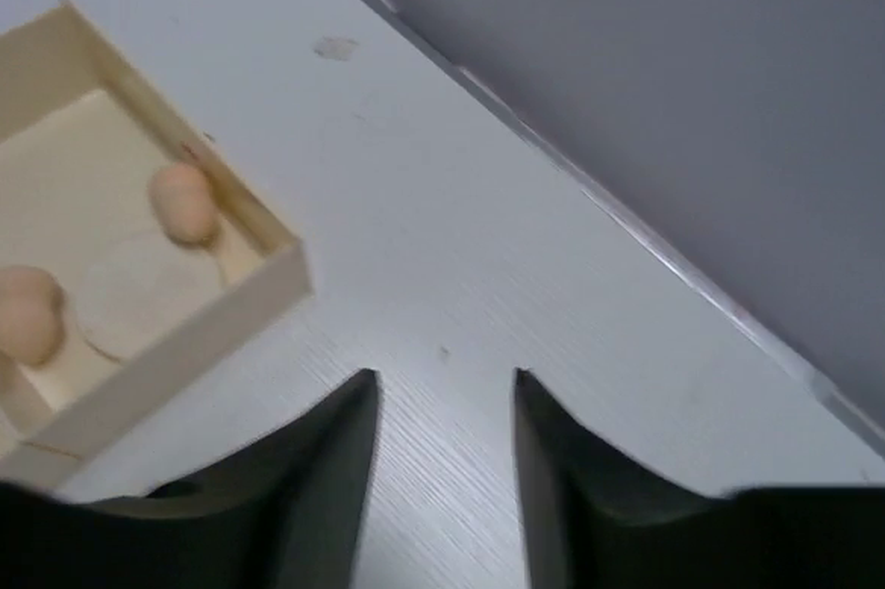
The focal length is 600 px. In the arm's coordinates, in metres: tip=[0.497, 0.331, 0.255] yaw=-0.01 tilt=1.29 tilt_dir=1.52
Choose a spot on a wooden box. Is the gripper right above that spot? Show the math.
Wooden box: pixel (81, 129)
Going straight down, the gripper lands at: (408, 493)
Gap right in the image ≈ -0.241 m
Gap up in the image ≈ 0.239 m
Image right, in the arm's axes = (cos(yaw), sin(yaw)) = (cos(-0.01), sin(-0.01)) = (1.000, -0.010)
Image up, in the arm's axes = (-sin(yaw), cos(yaw)) = (0.010, 1.000)
Move = gap right × image right + gap up × image up = -0.241 × (1.000, -0.010) + 0.239 × (0.010, 1.000) = (-0.239, 0.241) m
Goal = tip + move = (0.497, 0.331) + (-0.239, 0.241) = (0.258, 0.572) m
Length of the move = √((-0.239)² + 0.241²) = 0.339 m
Lined up (within 0.02 m)? 0.339 ≥ 0.02, so no
